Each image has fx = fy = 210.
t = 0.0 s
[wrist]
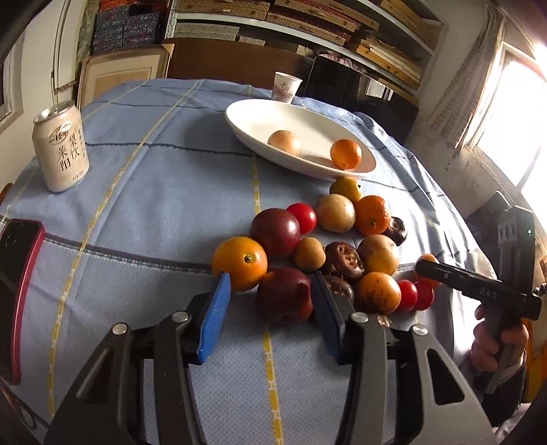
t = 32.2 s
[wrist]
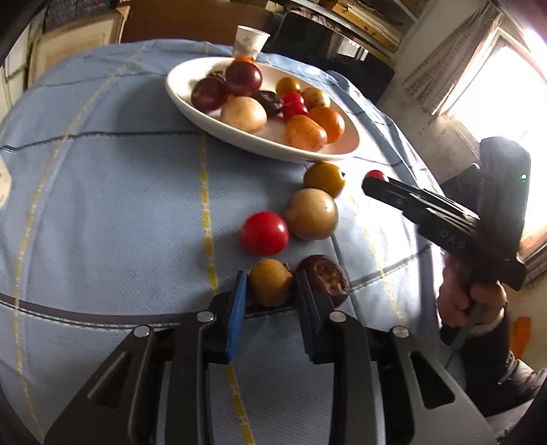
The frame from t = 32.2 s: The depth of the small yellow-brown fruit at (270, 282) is 11.7 centimeters.
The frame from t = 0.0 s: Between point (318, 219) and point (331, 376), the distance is 14.6 centimeters.
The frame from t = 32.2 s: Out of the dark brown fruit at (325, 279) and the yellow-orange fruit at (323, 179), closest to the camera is the dark brown fruit.
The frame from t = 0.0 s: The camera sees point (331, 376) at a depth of 11.4 centimeters.
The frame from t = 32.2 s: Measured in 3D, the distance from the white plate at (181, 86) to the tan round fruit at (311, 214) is 20.7 centimeters.
